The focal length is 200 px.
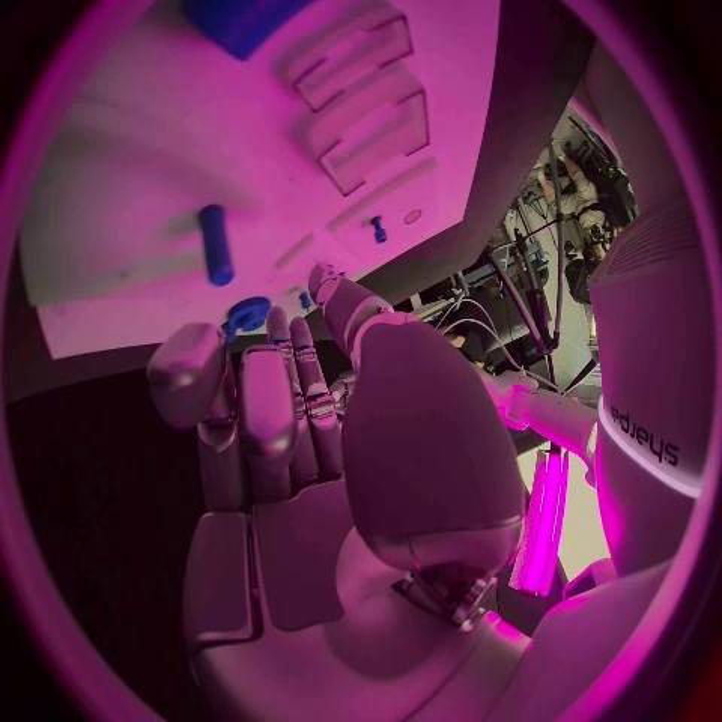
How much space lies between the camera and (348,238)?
0.201 metres

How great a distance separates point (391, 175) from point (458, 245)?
1.025 feet

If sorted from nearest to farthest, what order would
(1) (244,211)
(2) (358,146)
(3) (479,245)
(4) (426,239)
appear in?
(2) (358,146) < (1) (244,211) < (4) (426,239) < (3) (479,245)

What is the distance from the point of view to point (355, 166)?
4.07 inches

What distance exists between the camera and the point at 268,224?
139 mm

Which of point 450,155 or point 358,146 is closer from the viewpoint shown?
point 358,146

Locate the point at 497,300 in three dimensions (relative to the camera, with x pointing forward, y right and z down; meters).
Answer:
(1.341, 1.116, -0.382)

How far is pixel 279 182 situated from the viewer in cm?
10.9

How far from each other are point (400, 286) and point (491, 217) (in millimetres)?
258

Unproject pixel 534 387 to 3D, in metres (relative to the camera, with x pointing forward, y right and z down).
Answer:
(0.394, 0.456, 0.055)

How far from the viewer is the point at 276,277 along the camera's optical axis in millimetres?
215

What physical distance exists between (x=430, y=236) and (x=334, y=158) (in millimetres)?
241

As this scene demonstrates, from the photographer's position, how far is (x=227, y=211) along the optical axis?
0.351ft

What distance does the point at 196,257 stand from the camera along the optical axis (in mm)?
124

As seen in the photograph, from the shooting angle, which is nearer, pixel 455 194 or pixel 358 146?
pixel 358 146

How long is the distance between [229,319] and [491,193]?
0.388 metres

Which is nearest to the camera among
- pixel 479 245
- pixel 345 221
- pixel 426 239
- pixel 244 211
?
pixel 244 211

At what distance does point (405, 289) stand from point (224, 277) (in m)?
0.526

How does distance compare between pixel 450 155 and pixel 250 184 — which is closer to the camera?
pixel 250 184

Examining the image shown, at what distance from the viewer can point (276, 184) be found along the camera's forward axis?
4.32 inches

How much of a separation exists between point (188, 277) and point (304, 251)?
4.52 inches

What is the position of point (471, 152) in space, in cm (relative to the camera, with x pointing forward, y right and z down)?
(13.5, 11.0, -15.8)

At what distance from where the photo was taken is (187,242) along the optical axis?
10.6 centimetres
